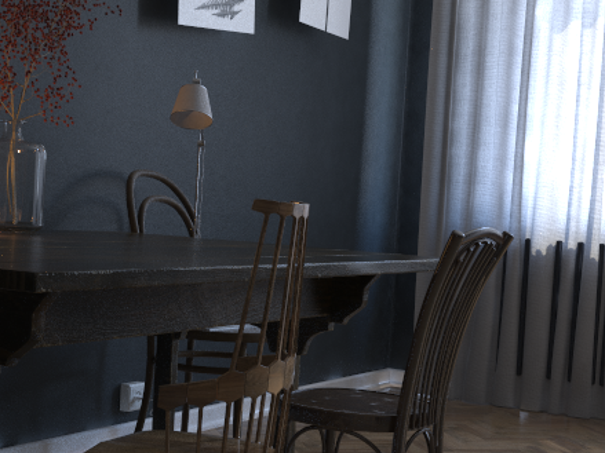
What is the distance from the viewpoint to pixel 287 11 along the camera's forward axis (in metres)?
4.78

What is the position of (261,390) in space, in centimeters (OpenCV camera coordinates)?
(-7, 28, 208)

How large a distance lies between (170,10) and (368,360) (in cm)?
214

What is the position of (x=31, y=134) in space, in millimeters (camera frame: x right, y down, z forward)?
(-792, -268, 3567)

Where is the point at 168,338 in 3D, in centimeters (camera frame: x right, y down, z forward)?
(-37, 31, 336)

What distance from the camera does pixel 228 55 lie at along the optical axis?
4.44m

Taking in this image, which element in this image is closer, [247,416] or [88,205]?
[88,205]

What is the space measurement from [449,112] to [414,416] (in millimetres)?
2980

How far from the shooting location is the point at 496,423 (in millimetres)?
4906

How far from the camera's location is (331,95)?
5138 mm

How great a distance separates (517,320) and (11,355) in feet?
11.7

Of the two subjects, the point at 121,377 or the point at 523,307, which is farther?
the point at 523,307

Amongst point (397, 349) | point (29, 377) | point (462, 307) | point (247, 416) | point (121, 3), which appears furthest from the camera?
point (397, 349)

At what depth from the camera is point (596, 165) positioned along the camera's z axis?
5.10m

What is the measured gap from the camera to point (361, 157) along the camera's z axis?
213 inches

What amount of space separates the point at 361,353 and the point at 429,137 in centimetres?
102

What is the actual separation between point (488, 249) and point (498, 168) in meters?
2.70

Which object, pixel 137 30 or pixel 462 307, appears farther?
pixel 137 30

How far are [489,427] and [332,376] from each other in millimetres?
806

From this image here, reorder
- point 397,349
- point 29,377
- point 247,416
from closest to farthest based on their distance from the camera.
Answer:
1. point 29,377
2. point 247,416
3. point 397,349

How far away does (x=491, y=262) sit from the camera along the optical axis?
274cm

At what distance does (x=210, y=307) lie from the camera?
2.63m

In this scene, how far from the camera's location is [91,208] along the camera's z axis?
3.83 m
